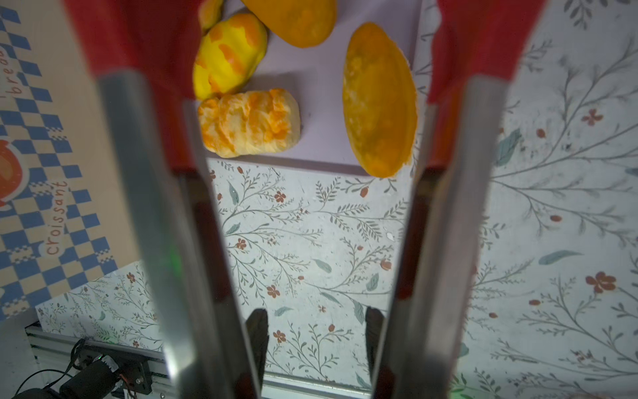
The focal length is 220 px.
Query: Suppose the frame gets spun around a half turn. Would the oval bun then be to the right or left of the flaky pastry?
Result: Left
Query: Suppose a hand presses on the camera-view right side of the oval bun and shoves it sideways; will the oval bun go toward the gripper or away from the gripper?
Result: Toward the gripper
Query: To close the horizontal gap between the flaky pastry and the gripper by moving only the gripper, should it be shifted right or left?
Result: Left
